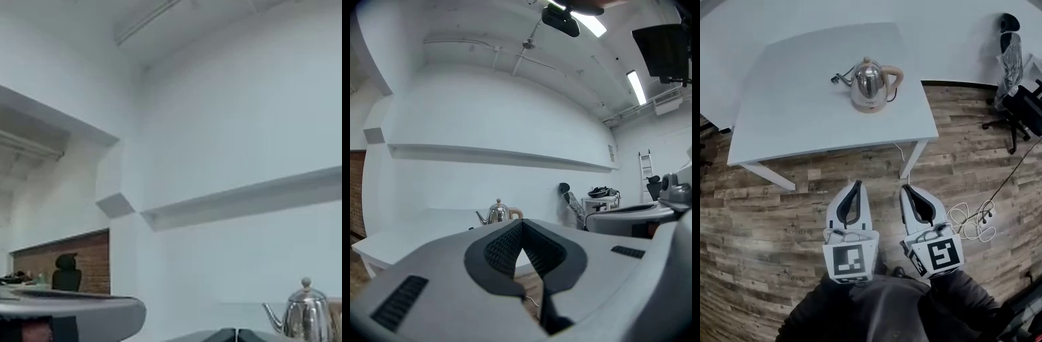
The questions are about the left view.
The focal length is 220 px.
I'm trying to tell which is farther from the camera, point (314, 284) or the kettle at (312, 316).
Point (314, 284)

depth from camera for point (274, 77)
1.35 meters

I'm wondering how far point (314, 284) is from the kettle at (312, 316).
0.79 meters

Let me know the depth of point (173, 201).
1.60 meters

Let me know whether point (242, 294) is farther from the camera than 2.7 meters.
No

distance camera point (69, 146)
3.46 meters

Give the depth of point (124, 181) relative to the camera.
1.82 meters

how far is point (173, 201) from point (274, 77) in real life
1.10 meters

